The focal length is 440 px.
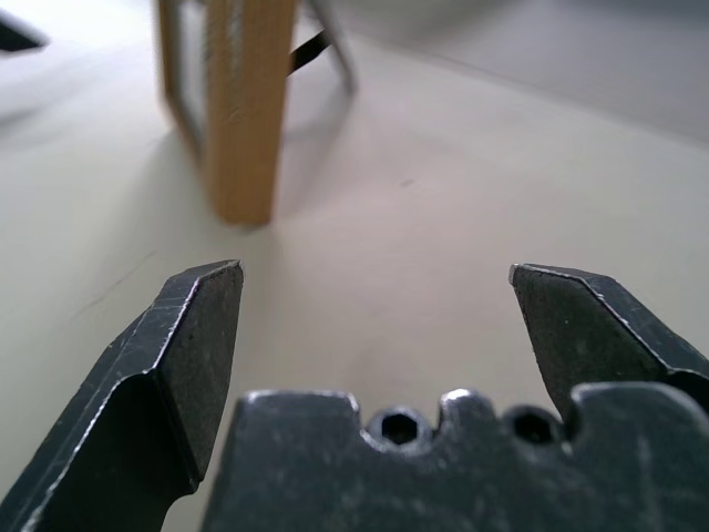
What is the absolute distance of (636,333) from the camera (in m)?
0.065

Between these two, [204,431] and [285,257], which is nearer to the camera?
[204,431]

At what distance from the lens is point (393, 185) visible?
0.201 meters

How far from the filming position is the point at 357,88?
25.7cm

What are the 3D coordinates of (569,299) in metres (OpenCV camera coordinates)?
(0.041, 0.006, 0.080)

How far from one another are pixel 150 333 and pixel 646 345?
0.073m

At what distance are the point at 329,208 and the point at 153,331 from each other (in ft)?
0.451

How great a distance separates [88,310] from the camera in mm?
167

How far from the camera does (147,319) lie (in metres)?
0.068

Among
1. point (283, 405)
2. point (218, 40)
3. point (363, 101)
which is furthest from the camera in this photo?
point (363, 101)

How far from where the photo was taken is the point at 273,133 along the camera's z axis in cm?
17.4

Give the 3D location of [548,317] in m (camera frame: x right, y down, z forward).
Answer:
(0.041, 0.011, 0.088)

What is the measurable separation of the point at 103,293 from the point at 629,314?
6.92 inches

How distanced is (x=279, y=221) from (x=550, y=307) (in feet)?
0.433

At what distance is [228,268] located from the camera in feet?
0.297

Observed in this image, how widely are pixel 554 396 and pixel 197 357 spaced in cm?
6.9

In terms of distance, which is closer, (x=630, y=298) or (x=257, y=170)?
(x=630, y=298)

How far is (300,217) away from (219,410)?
4.95 inches

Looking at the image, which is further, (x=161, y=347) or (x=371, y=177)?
(x=371, y=177)

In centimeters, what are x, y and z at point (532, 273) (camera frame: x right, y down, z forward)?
(4.0, 0.2, 9.4)

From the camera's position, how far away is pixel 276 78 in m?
0.162

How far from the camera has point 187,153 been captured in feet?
0.786

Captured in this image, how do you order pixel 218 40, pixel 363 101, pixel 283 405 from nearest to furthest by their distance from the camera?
pixel 283 405 < pixel 218 40 < pixel 363 101
